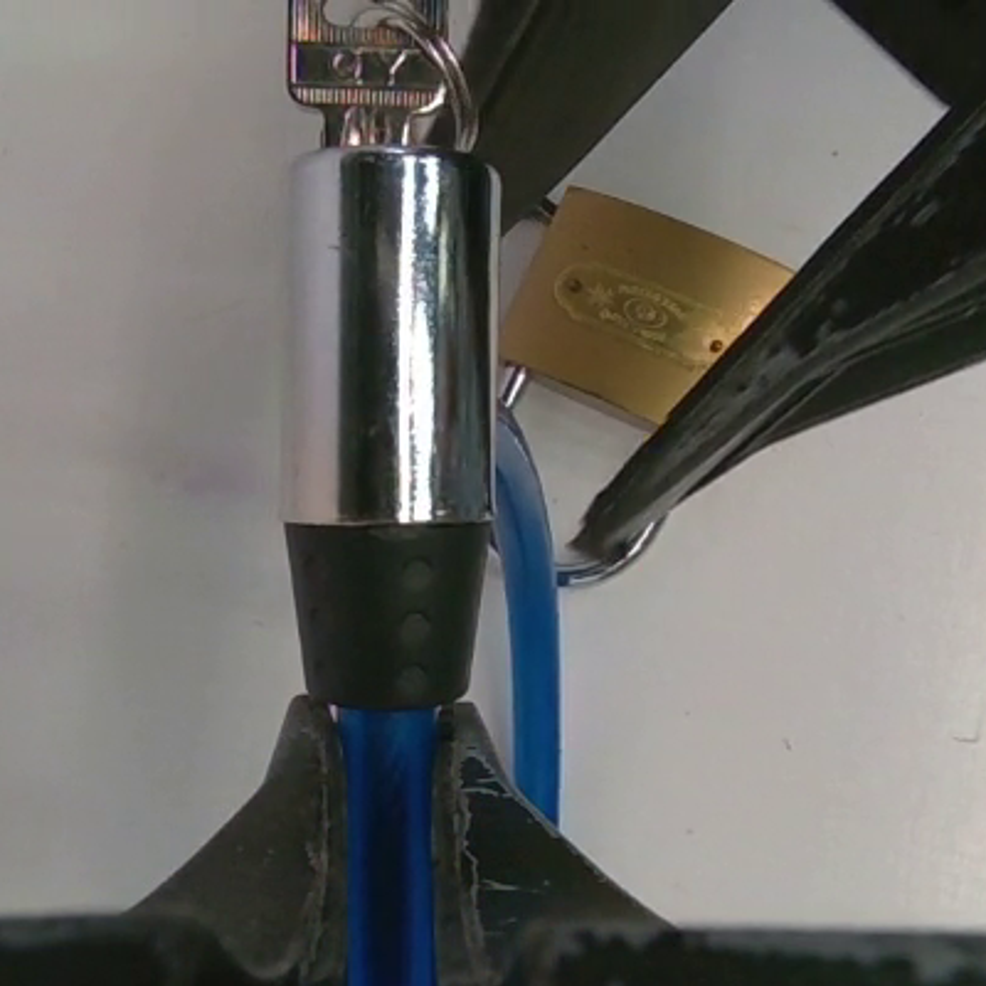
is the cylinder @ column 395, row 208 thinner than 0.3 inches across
no
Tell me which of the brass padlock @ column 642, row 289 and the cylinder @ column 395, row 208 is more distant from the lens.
the brass padlock
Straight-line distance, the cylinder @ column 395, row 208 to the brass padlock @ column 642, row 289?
~7.1 inches
